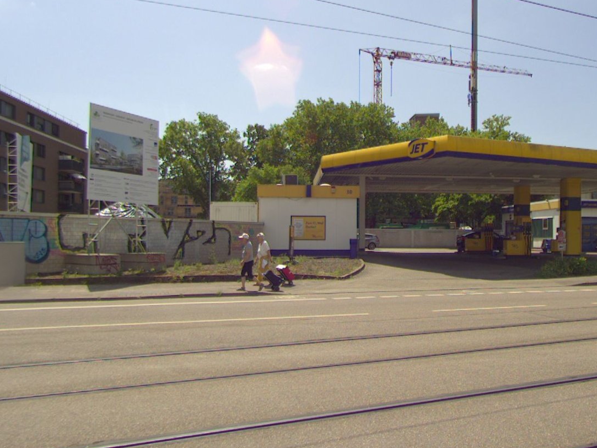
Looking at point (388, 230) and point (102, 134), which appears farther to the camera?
point (388, 230)

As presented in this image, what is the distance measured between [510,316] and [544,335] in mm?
1722

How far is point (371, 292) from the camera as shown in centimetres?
1387

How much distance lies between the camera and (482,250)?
32.8 meters

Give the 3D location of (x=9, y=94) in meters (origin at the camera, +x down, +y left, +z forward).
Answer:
(-14.84, 34.28, 66.84)

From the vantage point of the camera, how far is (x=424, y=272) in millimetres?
20327

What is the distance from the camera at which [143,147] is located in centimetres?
1982

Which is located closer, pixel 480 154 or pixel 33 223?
pixel 33 223

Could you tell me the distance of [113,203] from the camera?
19565mm

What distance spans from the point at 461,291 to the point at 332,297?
3.56m

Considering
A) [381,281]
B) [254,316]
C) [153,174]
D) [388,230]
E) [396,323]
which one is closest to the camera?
[396,323]

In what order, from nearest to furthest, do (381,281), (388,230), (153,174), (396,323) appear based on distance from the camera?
(396,323), (381,281), (153,174), (388,230)

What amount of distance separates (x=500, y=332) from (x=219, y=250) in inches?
705

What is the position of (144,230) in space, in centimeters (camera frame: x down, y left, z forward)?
(25, 559, 2027)

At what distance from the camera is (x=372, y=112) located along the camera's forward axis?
68.4m

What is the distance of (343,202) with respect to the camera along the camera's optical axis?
28.3 meters

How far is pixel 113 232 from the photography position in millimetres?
20057

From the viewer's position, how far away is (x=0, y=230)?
16.8 m

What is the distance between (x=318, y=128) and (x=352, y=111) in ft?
17.9

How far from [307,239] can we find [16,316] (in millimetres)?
19408

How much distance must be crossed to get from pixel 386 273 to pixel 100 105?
1123cm

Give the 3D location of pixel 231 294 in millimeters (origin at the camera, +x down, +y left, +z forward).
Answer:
(1664, 1630, 13439)

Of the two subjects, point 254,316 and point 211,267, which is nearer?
point 254,316
